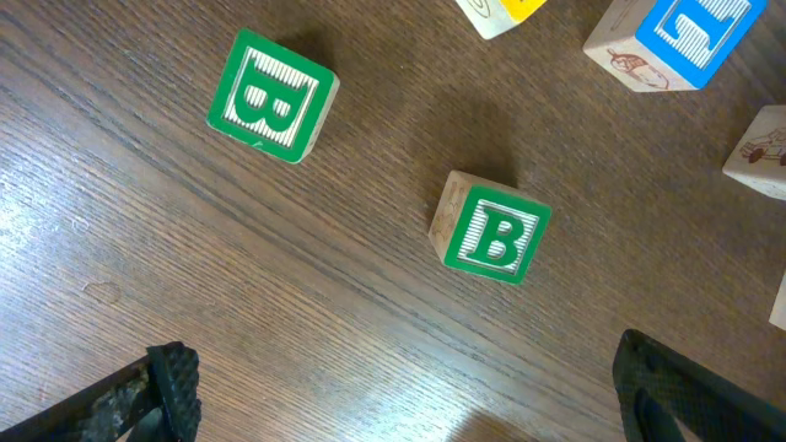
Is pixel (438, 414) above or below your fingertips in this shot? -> below
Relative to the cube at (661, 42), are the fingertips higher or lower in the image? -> lower
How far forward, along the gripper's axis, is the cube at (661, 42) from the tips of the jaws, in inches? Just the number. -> 2.5
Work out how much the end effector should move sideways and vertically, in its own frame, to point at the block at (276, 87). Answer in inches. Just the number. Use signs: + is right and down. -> [-1.3, -2.2]
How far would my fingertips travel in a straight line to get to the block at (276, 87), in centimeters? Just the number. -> 8.3
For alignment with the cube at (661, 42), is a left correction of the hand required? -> no
